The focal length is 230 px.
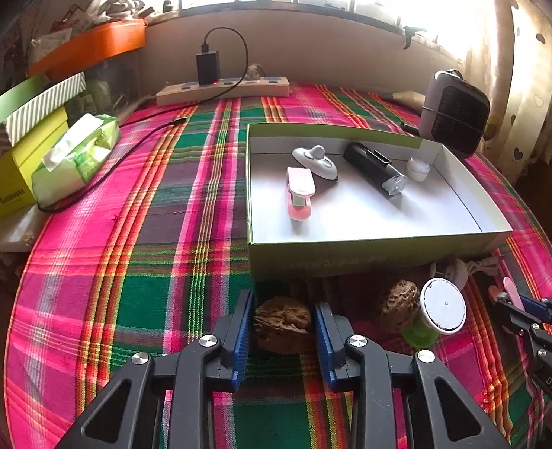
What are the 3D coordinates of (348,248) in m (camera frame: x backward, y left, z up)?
(-0.115, -0.038, -0.012)

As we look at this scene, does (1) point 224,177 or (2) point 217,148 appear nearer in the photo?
(1) point 224,177

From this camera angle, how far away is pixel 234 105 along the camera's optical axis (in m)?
0.340

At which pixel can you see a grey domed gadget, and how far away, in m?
(314,161), 0.184 m

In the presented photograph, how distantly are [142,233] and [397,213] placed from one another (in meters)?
0.211

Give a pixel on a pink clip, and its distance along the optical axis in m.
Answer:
[299, 194], 0.149 m

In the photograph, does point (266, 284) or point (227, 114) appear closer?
point (266, 284)

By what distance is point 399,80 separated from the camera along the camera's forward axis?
0.479 m

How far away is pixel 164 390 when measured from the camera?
2.32 inches

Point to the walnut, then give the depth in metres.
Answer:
(282, 324), 0.097 metres

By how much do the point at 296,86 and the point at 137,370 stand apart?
1.787 feet

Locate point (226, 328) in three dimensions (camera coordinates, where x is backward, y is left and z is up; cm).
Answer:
(-8.5, 2.0, -4.2)

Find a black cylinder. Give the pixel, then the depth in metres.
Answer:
[375,168], 0.194 metres

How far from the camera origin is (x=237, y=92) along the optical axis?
0.368m

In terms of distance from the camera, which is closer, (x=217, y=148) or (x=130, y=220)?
(x=130, y=220)

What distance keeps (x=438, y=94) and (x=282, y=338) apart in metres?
0.372

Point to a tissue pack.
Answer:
[77,157]

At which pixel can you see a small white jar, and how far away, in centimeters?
(418, 168), 20.9 centimeters

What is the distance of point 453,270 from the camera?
0.122 metres

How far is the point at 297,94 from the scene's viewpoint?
15.83 inches

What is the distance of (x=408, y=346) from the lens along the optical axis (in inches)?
4.19

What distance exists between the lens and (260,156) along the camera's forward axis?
22.4cm

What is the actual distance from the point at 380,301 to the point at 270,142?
176mm
